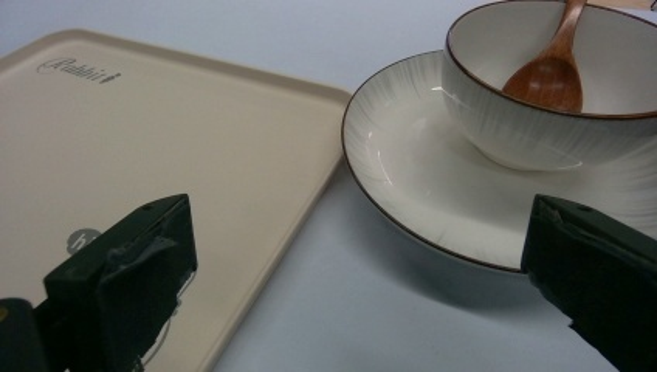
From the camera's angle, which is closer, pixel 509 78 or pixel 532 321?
pixel 532 321

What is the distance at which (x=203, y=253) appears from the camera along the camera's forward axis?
191 mm

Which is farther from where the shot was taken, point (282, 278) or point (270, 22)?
point (270, 22)

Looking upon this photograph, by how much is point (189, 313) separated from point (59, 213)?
0.126m

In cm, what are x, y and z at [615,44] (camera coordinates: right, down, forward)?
(16.5, -8.1, 19.1)

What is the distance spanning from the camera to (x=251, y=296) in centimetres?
16.8

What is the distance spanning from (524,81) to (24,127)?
37.9cm

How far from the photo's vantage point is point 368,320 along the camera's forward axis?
164 millimetres

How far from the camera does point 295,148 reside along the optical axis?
0.787 ft

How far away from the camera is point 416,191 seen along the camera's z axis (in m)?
0.203

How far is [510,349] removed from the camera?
152 mm

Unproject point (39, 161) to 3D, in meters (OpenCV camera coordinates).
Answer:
(-0.218, -0.018, 0.253)

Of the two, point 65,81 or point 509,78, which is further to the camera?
point 65,81

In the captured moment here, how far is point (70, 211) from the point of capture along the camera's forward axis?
219 millimetres

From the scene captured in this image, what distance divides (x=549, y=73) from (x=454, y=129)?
2.47 inches

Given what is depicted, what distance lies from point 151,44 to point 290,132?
7.86 inches

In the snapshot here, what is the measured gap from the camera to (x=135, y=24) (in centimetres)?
39.8
